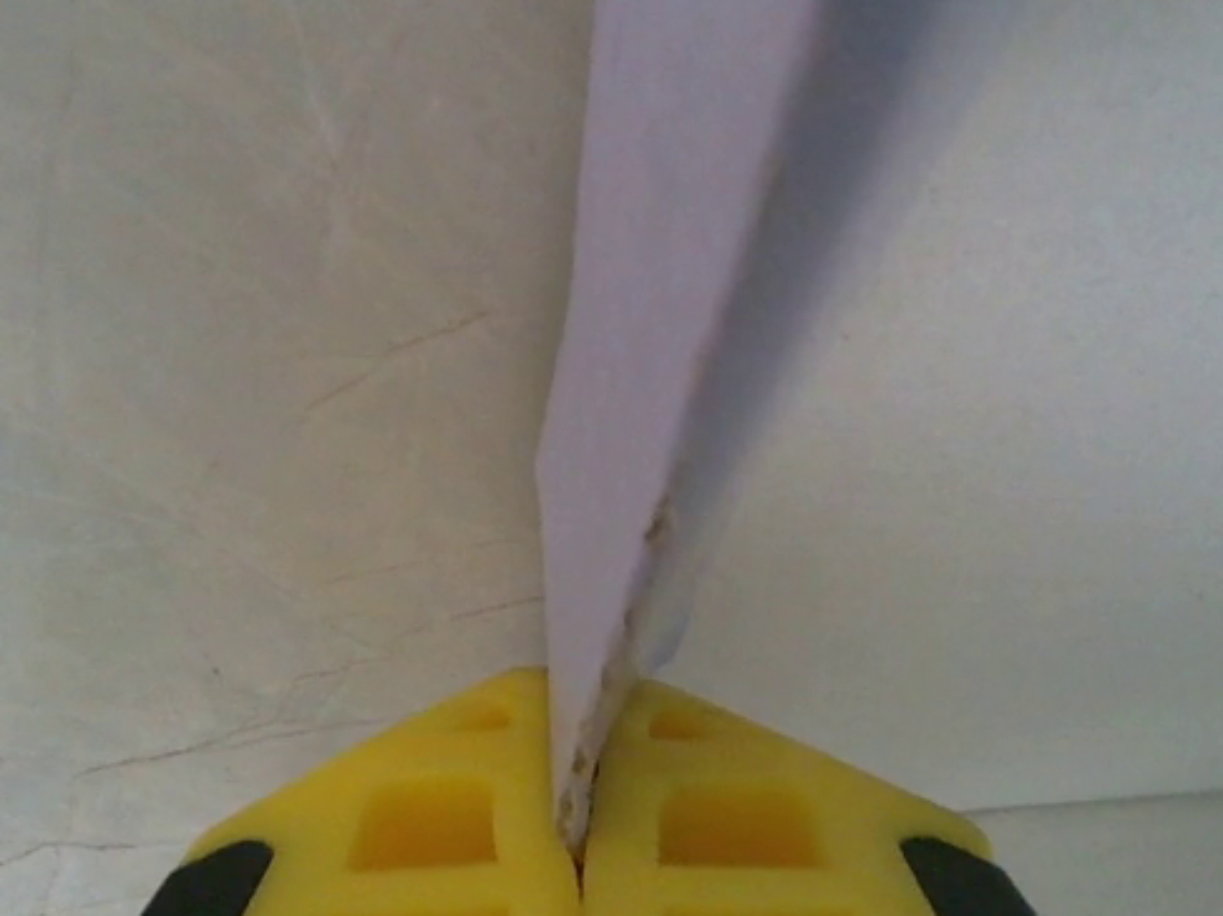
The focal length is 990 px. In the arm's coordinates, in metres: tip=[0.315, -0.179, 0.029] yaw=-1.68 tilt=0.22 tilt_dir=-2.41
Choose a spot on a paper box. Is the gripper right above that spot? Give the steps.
Paper box: pixel (703, 129)
Spot straight below the gripper: (561, 627)
Error right in the picture ≈ 0.007 m
Error up in the picture ≈ 0.059 m
Picture right, in the arm's axes = (cos(yaw), sin(yaw)) = (cos(-1.68), sin(-1.68)) = (-0.109, -0.994)
Picture up, in the arm's axes = (-sin(yaw), cos(yaw)) = (0.994, -0.109)
Move = error right × picture right + error up × picture up = 0.007 × (-0.109, -0.994) + 0.059 × (0.994, -0.109) = (0.058, -0.013) m
Target = tip + move = (0.315, -0.179) + (0.058, -0.013) = (0.373, -0.192) m
Distance to move = √(0.058² + (-0.013)²) = 0.059 m
Lined up (within 0.02 m)? 0.059 ≥ 0.02, so no
